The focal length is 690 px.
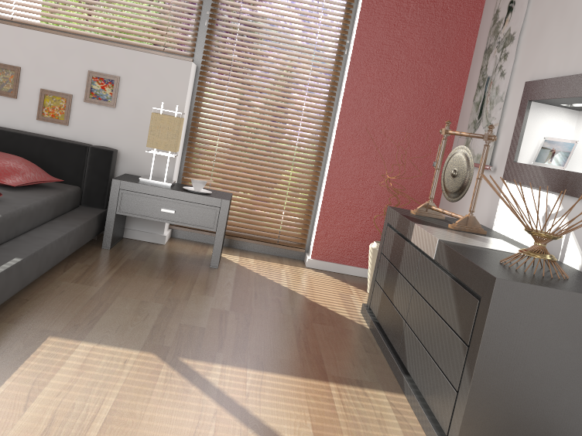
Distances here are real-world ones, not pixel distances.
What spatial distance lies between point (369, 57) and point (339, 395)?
2687 millimetres

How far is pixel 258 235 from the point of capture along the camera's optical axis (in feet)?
15.9

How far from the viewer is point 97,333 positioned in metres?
2.65

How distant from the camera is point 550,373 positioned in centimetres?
204

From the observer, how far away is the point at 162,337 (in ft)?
9.02

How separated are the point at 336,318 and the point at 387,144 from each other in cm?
155

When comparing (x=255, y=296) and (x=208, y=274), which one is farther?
(x=208, y=274)

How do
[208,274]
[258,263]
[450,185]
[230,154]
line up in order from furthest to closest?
[230,154], [258,263], [208,274], [450,185]

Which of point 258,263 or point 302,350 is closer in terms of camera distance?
point 302,350

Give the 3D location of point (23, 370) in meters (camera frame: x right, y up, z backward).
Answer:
(-0.85, -0.49, -2.19)

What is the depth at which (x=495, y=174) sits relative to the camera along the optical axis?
147 inches

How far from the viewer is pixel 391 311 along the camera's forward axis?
3.16 metres

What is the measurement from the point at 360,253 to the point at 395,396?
218 centimetres

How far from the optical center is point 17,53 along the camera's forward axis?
4.34m

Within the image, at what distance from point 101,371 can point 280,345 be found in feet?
2.84

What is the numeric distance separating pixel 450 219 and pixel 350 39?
5.67ft

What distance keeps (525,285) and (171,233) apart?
323 cm

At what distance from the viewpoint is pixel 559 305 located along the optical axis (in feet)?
6.59

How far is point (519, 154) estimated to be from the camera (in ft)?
11.4

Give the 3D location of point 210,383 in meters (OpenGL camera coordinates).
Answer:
(-0.28, -0.57, -2.38)

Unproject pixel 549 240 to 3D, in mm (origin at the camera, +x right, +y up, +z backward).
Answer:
(855, -73, -2261)

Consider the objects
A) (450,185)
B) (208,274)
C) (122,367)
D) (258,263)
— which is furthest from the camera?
(258,263)

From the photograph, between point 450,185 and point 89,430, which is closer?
point 89,430
